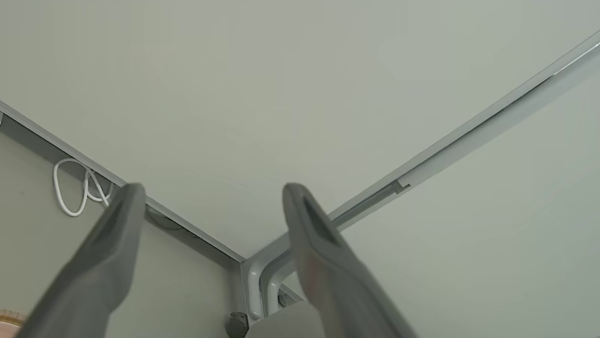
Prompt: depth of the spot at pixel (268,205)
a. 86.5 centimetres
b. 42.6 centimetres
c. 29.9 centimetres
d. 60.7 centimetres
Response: a

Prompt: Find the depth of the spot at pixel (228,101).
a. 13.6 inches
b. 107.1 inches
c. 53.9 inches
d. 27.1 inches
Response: d

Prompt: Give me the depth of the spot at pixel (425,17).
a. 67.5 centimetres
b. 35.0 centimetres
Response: a

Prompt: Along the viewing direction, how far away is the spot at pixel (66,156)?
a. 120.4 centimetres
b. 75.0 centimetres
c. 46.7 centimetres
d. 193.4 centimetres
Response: b

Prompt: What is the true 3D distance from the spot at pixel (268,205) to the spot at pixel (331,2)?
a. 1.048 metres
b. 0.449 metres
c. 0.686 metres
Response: b

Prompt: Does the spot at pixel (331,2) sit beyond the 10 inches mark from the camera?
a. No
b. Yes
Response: b

